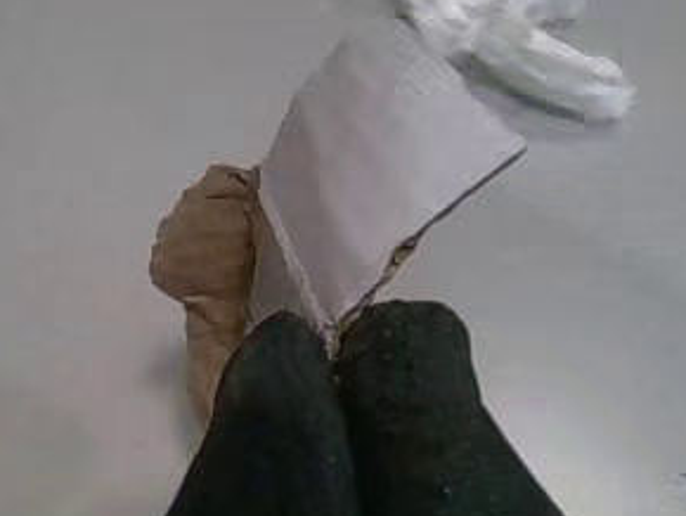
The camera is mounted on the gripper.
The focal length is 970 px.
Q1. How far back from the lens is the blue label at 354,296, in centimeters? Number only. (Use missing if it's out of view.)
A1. missing

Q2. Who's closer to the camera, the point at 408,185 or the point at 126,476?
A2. point at 408,185

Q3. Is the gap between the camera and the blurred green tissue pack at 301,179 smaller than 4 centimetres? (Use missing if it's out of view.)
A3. missing

